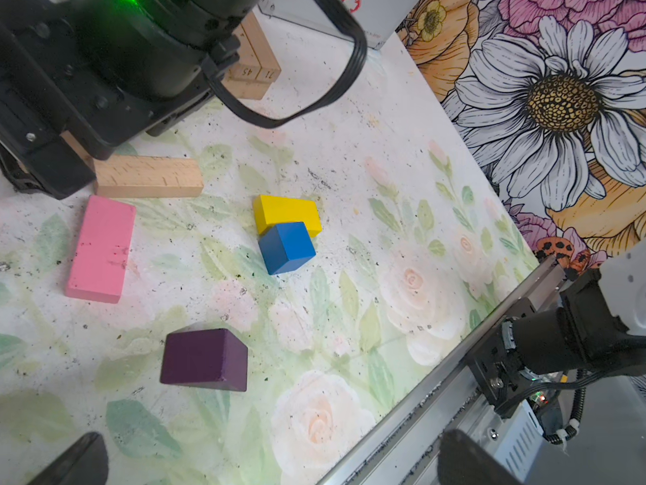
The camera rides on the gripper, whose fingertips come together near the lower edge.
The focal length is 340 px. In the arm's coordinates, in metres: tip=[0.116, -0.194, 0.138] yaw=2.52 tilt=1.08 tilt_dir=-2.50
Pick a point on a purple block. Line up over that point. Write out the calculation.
Purple block: pixel (204, 357)
Going straight down, the gripper lands at: (156, 464)
Gap right in the picture: about 0.014 m
Gap up in the picture: about 0.053 m
Picture right, in the arm's axes = (cos(yaw), sin(yaw)) = (cos(2.52), sin(2.52)) = (-0.813, 0.582)
Picture up, in the arm's axes = (-sin(yaw), cos(yaw)) = (-0.582, -0.813)
Move = gap right * picture right + gap up * picture up = 0.014 * (-0.813, 0.582) + 0.053 * (-0.582, -0.813) = (-0.042, -0.035) m
Target = tip + move = (0.116, -0.194) + (-0.042, -0.035) = (0.074, -0.229) m
Distance to move = sqrt((-0.042)^2 + (-0.035)^2) = 0.055 m
Already lined up (within 0.02 m)? 0.055 >= 0.02, so no
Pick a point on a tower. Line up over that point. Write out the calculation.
Tower: pixel (253, 64)
Going straight down, the gripper lands at: (156, 464)
Gap right in the picture: about 0.025 m
Gap up in the picture: about 0.296 m
Picture right, in the arm's axes = (cos(yaw), sin(yaw)) = (cos(2.52), sin(2.52)) = (-0.813, 0.582)
Picture up, in the arm's axes = (-sin(yaw), cos(yaw)) = (-0.582, -0.813)
Move = gap right * picture right + gap up * picture up = 0.025 * (-0.813, 0.582) + 0.296 * (-0.582, -0.813) = (-0.193, -0.226) m
Target = tip + move = (0.116, -0.194) + (-0.193, -0.226) = (-0.077, -0.420) m
Distance to move = sqrt((-0.193)^2 + (-0.226)^2) = 0.297 m
Already lined up (within 0.02 m)? 0.297 >= 0.02, so no
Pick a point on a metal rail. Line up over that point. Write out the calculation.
Metal rail: pixel (380, 450)
Going straight down, the gripper lands at: (156, 464)
Gap right in the picture: about 0.174 m
Gap up in the picture: about 0.010 m
Picture right, in the arm's axes = (cos(yaw), sin(yaw)) = (cos(2.52), sin(2.52)) = (-0.813, 0.582)
Picture up, in the arm's axes = (-sin(yaw), cos(yaw)) = (-0.582, -0.813)
Move = gap right * picture right + gap up * picture up = 0.174 * (-0.813, 0.582) + 0.010 * (-0.582, -0.813) = (-0.147, 0.093) m
Target = tip + move = (0.116, -0.194) + (-0.147, 0.093) = (-0.031, -0.101) m
Distance to move = sqrt((-0.147)^2 + 0.093^2) = 0.174 m
Already lined up (within 0.02 m)? 0.174 >= 0.02, so no
